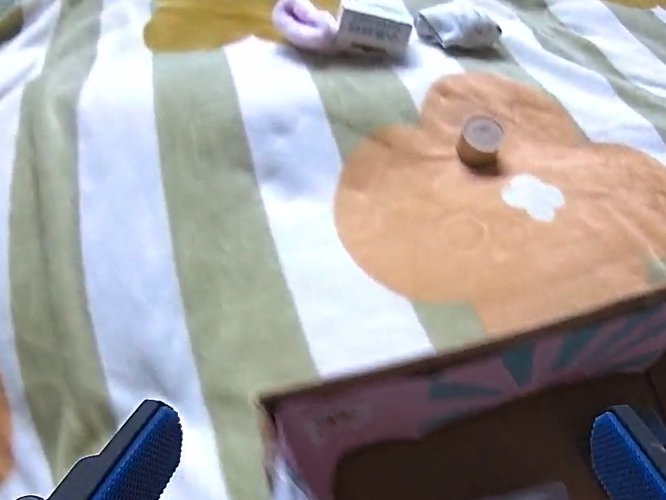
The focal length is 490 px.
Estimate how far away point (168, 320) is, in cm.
29.2
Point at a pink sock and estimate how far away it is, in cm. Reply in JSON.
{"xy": [301, 19], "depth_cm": 40.8}
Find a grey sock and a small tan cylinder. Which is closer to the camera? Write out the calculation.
Grey sock: pixel (458, 25), depth ≈ 43.0 cm
Small tan cylinder: pixel (482, 141), depth ≈ 36.1 cm
Compare the depths: 36.1 < 43.0
Closer to the camera: small tan cylinder
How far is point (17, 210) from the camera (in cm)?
28.7
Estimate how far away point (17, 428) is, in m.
0.246
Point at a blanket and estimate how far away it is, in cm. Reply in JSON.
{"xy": [148, 195], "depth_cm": 32.4}
